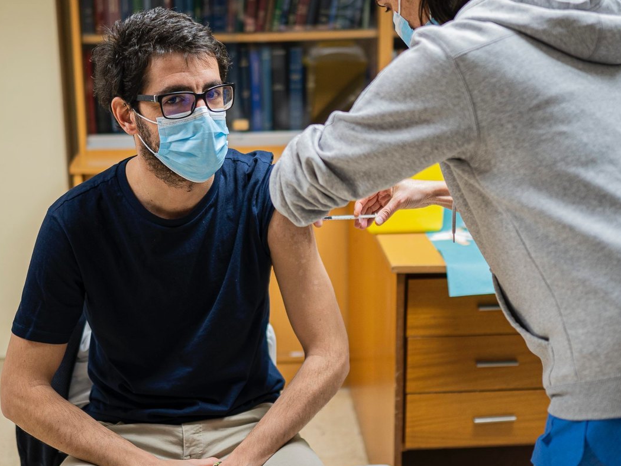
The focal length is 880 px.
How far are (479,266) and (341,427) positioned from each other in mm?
907

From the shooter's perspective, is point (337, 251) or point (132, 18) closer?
point (132, 18)

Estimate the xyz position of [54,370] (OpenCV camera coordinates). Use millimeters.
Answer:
(-465, 249, 1629)

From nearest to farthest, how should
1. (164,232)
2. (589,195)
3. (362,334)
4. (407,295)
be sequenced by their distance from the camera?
(589,195) → (164,232) → (407,295) → (362,334)

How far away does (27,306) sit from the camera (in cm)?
158

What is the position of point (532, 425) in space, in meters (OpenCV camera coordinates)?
(0.56, 0.49, 2.22)

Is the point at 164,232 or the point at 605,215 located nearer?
the point at 605,215

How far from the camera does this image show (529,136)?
1079mm

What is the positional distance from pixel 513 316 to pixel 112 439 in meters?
0.77

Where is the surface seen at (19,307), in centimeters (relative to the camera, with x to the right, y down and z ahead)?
(-51, 13, 159)

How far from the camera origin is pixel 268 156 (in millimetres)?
1821

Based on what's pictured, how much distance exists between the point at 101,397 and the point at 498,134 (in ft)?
3.24

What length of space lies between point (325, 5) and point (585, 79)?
1869 mm

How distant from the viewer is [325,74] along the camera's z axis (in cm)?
296

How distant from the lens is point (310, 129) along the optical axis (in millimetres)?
1200

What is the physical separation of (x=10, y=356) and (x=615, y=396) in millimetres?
1042

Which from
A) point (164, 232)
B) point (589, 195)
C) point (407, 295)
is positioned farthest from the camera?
point (407, 295)

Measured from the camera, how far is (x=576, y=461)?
1.13 m

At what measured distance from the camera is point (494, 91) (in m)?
1.07

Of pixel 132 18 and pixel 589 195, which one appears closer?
pixel 589 195

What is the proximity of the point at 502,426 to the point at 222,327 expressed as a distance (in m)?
0.92

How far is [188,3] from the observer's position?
9.36 feet

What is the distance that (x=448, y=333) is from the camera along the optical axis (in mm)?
2147
